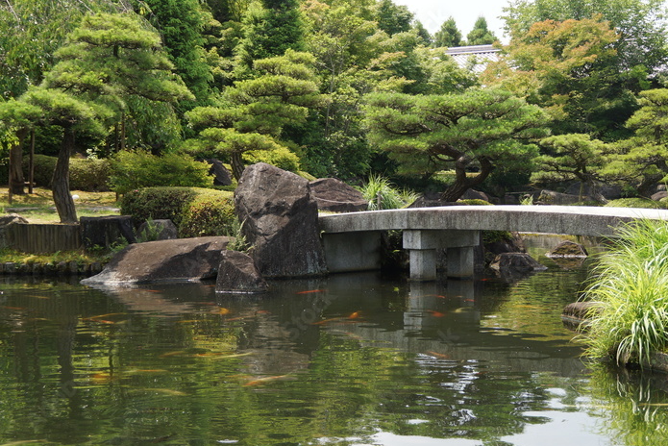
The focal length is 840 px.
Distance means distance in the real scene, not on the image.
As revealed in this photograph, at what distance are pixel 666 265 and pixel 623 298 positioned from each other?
81 cm

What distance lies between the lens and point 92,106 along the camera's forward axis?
16.9 metres

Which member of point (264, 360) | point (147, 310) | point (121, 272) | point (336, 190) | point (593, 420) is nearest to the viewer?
point (593, 420)

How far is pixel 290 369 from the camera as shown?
8662mm

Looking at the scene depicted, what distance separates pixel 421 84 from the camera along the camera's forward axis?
3111cm

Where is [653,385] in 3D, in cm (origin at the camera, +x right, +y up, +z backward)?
(300, -153, -795)

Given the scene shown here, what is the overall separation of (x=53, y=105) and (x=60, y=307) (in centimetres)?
487

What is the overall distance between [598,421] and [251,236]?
10189 millimetres

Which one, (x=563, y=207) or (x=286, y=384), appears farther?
(x=563, y=207)

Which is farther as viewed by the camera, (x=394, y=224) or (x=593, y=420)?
(x=394, y=224)

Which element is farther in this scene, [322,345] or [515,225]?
[515,225]

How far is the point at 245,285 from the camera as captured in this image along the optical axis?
1450 centimetres

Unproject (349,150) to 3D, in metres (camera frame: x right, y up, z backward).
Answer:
(0.51, 2.41, -27.87)

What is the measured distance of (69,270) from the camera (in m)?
16.8

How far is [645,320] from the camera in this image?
27.7 ft

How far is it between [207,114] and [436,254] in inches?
294

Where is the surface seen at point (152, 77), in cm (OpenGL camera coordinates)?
(-391, 314, -1804)

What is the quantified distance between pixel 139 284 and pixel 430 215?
217 inches

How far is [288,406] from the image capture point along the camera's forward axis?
23.8ft

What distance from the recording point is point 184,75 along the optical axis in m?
24.9

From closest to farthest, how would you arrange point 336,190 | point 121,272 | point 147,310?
1. point 147,310
2. point 121,272
3. point 336,190

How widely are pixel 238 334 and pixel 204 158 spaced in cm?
1499

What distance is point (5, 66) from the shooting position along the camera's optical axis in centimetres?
1877
